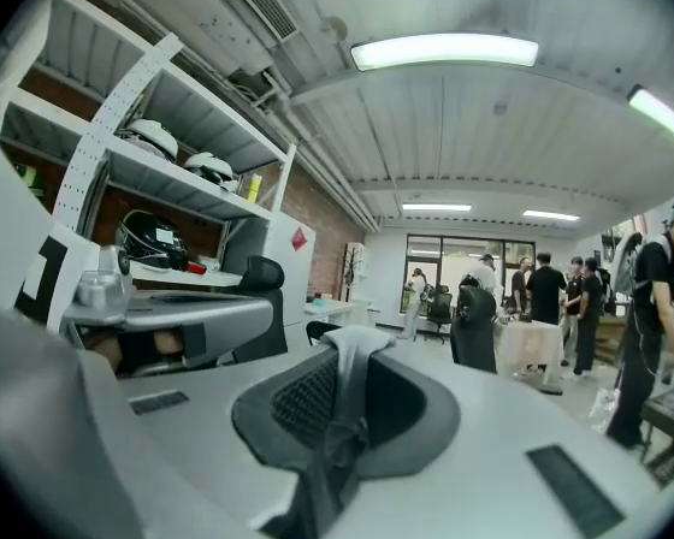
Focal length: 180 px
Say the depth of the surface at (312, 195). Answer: around 2.54 meters
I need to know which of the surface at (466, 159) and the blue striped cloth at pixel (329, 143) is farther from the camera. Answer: no blue striped cloth visible
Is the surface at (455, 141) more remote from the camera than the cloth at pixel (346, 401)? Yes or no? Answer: yes
